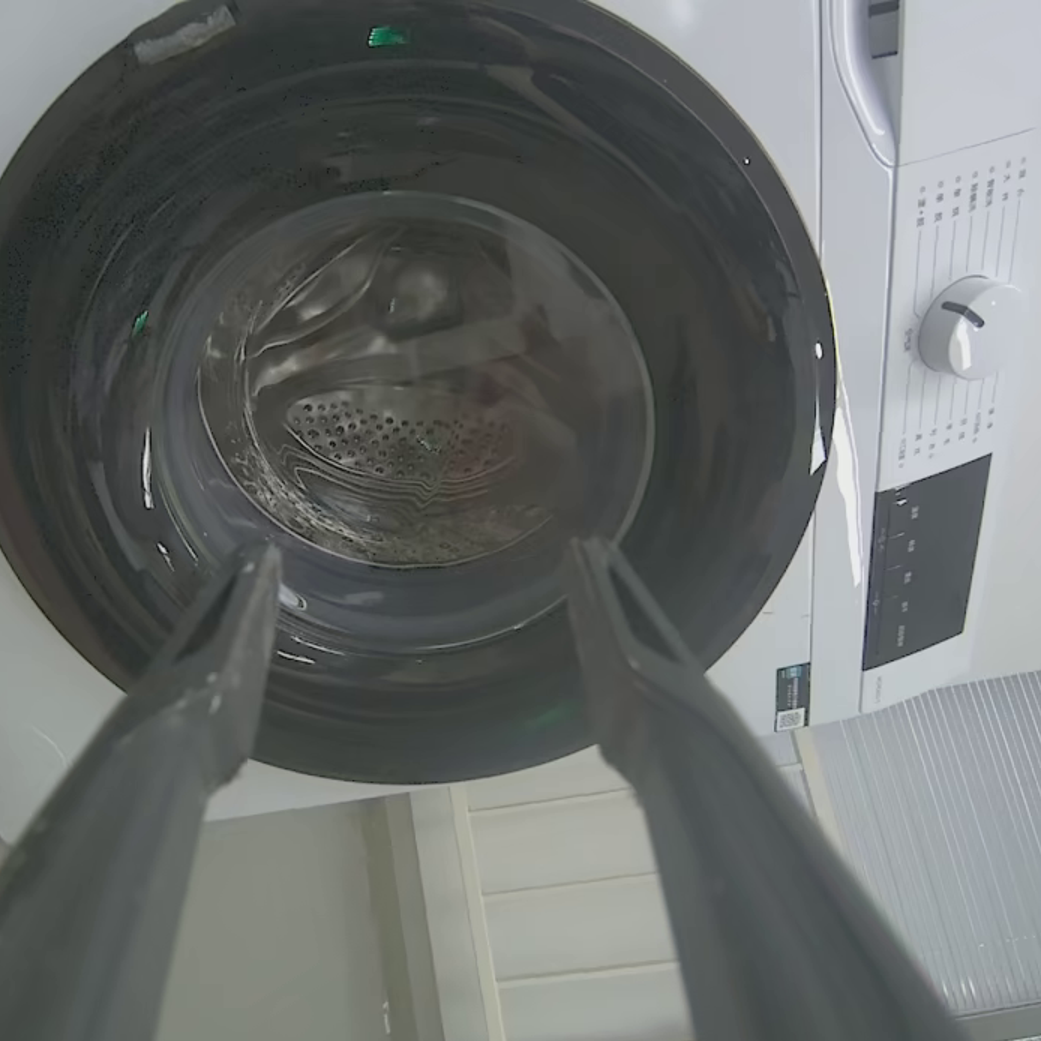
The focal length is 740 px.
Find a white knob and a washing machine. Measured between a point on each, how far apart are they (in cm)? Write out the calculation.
White knob: at (969, 332), depth: about 41.8 cm
Washing machine: at (402, 287), depth: about 44.6 cm
Difference across the image: about 33.1 cm
Depth difference = 44.6 - 41.8 = 2.8 cm
Total distance = sqrt(difference across the image^2 + depth difference^2) = sqrt(33.1^2 + 2.8^2) = 33.2 cm
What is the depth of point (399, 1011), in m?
1.716
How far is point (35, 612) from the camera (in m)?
0.516
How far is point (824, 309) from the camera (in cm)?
38.2
